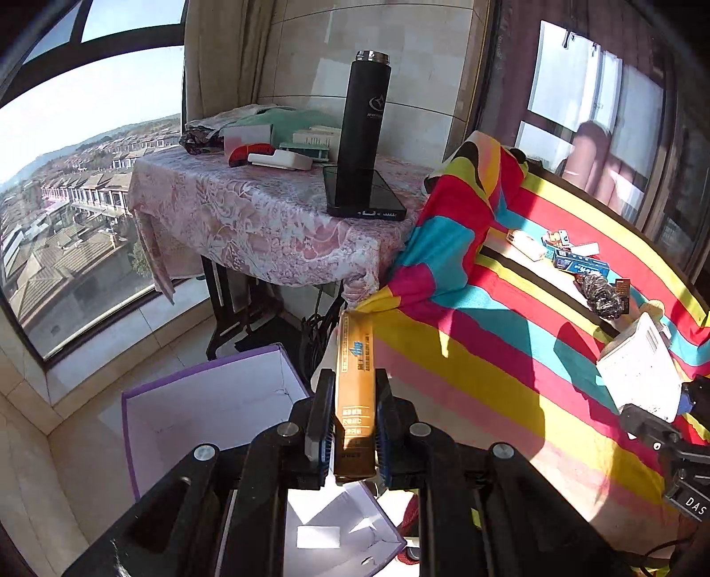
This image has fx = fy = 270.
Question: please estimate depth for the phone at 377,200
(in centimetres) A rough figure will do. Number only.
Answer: 25

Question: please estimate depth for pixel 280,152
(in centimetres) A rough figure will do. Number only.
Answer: 31

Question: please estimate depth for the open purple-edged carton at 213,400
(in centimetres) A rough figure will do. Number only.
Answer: 34

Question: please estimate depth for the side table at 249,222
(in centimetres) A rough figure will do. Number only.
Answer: 29

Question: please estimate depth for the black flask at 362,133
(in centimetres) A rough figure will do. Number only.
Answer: 35

